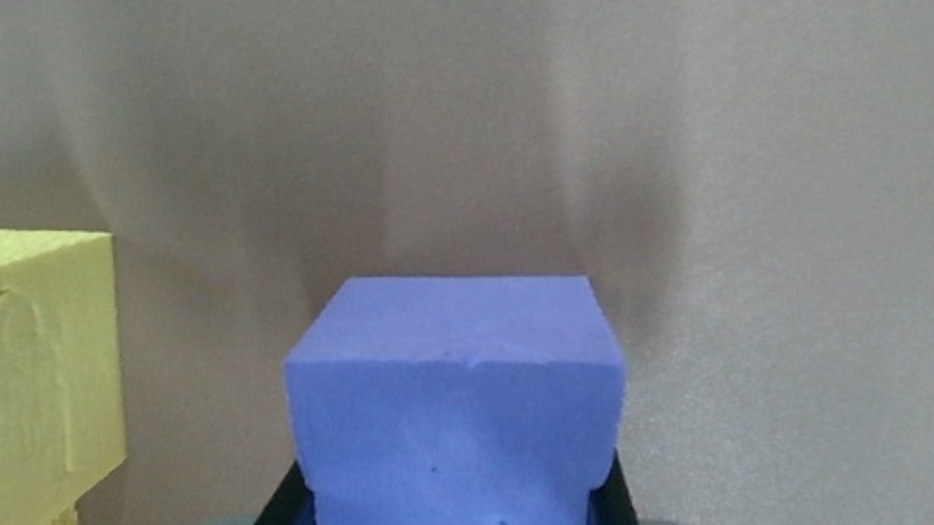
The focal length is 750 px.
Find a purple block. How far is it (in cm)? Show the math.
Location: (458, 400)
Edge pixels: (304, 471), (608, 471)
Size in the image = 608 - 304 = 304 px
Actual size ≈ 5.3 cm
Depth = focal length * actual size / size in the image = 750 * 5.3 / 304 = 13.1 cm
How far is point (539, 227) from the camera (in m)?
0.185
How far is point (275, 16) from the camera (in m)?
0.181
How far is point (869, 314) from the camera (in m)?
0.184
